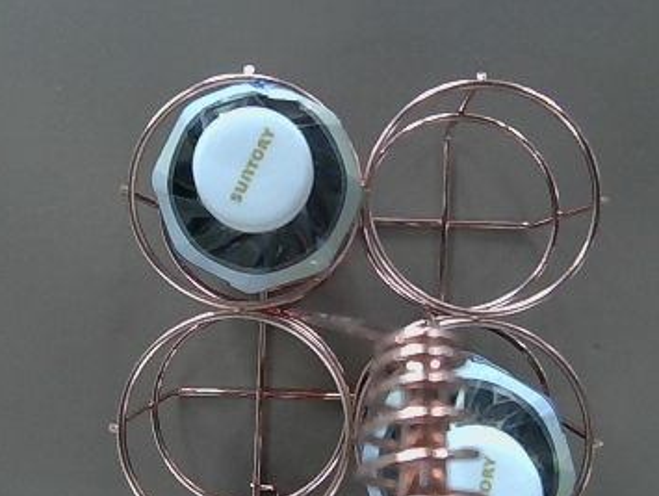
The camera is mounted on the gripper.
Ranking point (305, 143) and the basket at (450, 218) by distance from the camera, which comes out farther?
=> basket at (450, 218)
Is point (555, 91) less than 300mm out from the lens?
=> No
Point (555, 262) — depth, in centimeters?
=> 42.5
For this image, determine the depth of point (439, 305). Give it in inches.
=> 16.2
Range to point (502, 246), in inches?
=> 16.7
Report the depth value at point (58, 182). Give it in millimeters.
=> 425
